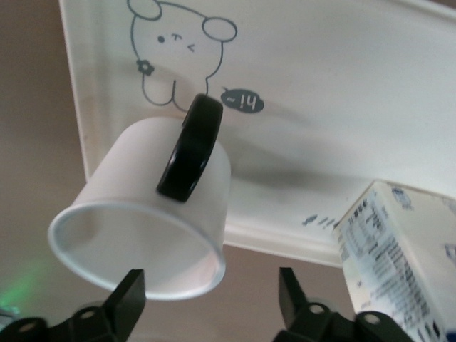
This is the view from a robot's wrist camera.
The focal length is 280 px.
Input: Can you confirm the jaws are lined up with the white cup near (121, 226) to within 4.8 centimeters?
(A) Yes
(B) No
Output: (B)
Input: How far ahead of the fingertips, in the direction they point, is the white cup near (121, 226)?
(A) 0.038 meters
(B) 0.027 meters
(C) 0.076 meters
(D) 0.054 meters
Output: (A)
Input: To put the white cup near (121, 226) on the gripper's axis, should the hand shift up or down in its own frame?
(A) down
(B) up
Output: (B)
